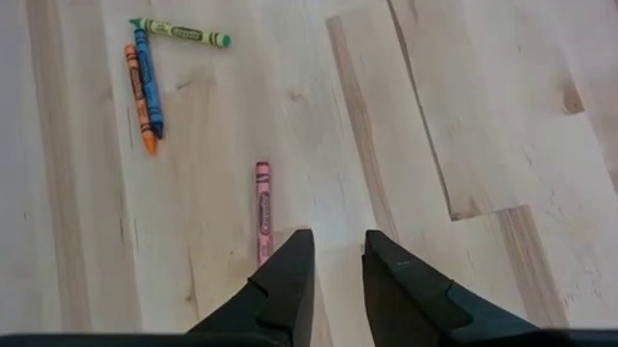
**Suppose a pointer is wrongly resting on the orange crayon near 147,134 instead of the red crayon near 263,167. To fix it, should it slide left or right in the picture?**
Right.

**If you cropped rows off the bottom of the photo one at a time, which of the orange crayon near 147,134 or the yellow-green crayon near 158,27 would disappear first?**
The orange crayon.

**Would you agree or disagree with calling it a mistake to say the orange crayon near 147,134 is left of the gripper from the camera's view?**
Disagree.

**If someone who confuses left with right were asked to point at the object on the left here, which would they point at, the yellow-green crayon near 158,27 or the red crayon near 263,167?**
The red crayon.

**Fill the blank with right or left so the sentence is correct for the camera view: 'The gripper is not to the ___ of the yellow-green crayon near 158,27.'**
Left.

